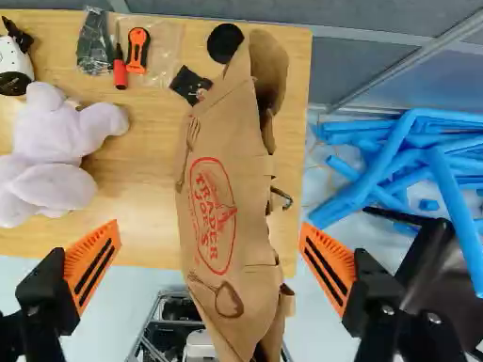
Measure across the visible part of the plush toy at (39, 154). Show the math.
True size ~ 25.9 cm
Opposite edges: (3, 226), (67, 99)
Apparent size = sqrt((67 - 3)**2 + (226 - 99)**2) = 142 px
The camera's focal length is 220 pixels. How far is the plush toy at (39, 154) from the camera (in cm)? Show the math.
Depth = focal length * true size / apparent size = 220 * 25.9 / 142 = 40.1 cm
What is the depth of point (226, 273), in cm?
30.9
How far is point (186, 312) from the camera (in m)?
1.141
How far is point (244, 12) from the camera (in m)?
0.553
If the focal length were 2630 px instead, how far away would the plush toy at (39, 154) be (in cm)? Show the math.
Depth = focal length * true size / apparent size = 2630 * 25.9 / 142 = 479.7 cm
